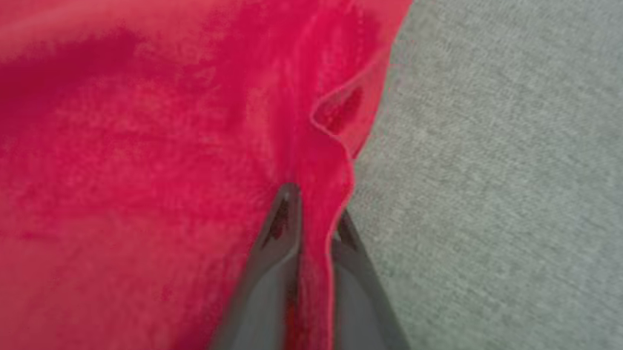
**Question:** Is point 591,133 farther from the camera than the garment @ 41,156? Return a boolean.
**Answer:** true

**Question:** how far away is point 136,66 from the camera in this shot
Report lengths in mm. Leave out the unit.
**Answer:** 93

**Question:** What's the camera's distance to point 12,98, in mm? Leave out the unit.
**Answer:** 87

**Question:** Along the camera's viewing axis, how much farther is point 601,84 than point 130,18, in mm? Leave out the unit.
**Answer:** 20

**Question:** Compute the depth of point 601,276 in camera coordinates. Report lengths in mm. Leave out the unit.
**Answer:** 99

**Question:** Based on this photo, what's the distance between point 12,98 and point 601,276, in mm? Leave out the unit.
**Answer:** 160

**Question:** Please verify whether the lens is less than 50 mm from point 64,127. Return a boolean.
**Answer:** false

